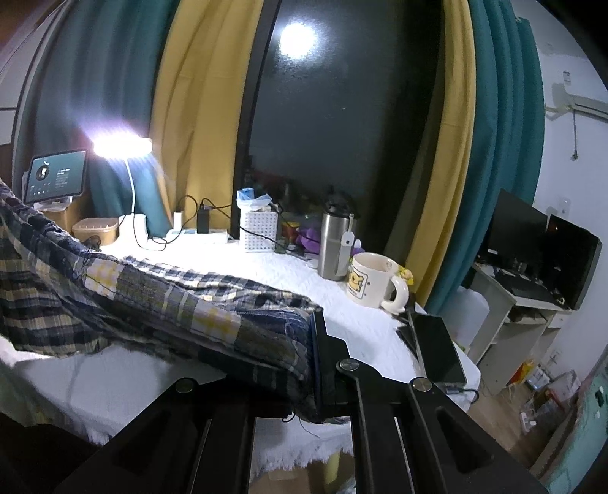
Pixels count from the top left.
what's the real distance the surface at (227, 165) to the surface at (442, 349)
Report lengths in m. 0.667m
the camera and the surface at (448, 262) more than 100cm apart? no
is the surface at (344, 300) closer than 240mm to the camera no
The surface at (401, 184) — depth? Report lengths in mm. 754mm
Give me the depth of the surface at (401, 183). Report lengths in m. 0.754m
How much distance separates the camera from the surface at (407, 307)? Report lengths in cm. 39.8cm
